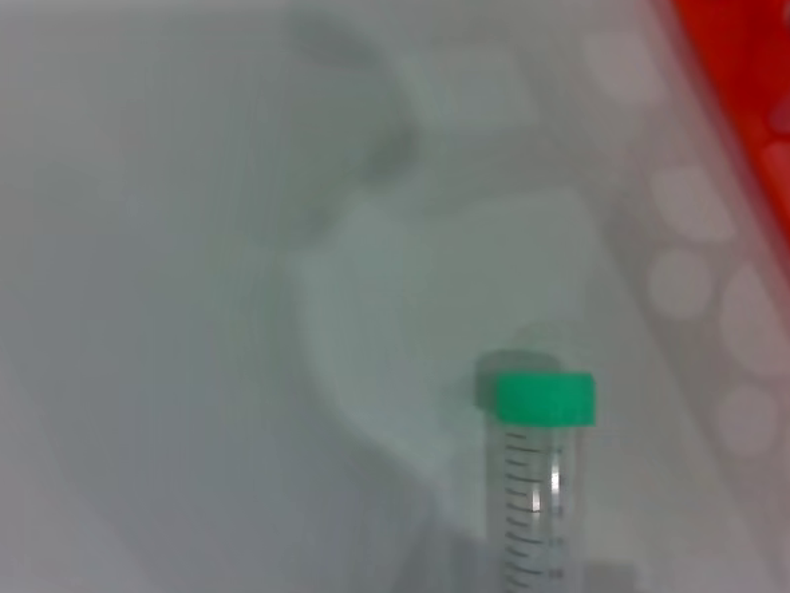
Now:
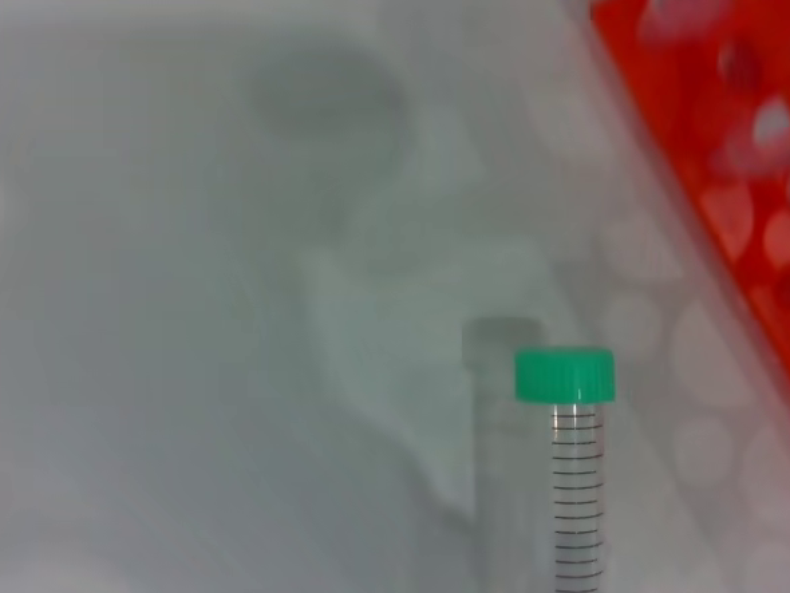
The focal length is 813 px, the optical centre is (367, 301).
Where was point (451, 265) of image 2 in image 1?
[492, 213]
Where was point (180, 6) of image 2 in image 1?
out of view
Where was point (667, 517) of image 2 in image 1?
[708, 492]
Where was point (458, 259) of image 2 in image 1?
[499, 206]
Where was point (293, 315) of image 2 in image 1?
[321, 259]
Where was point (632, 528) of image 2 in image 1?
[672, 502]
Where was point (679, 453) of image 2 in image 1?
[723, 424]
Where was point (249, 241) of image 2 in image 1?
[276, 176]
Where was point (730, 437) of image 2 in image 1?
[776, 409]
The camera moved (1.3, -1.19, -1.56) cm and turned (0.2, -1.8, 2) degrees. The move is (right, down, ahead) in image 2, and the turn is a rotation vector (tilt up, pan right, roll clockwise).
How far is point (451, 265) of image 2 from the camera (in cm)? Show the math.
In image 1: (492, 213)
Lens distortion: small
Without the rotation = (492, 213) rotated by (-0.2, 1.8, -2) degrees = (515, 211)
Shift in x = 515 - 451 = 64 px
Pixels from centre = 515 - 367 = 148 px
Depth = (focal length * move right - pixels from centre * move ahead) / shift = (813 * 1.3 - 148 * (-1.56)) / 64 = (1056.9 - (-230.88)) / 64 = 1287.78 / 64 = 20.1 cm
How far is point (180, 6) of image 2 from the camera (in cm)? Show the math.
In image 1: out of view, so can't triangulate
Depth: about 19.2 cm
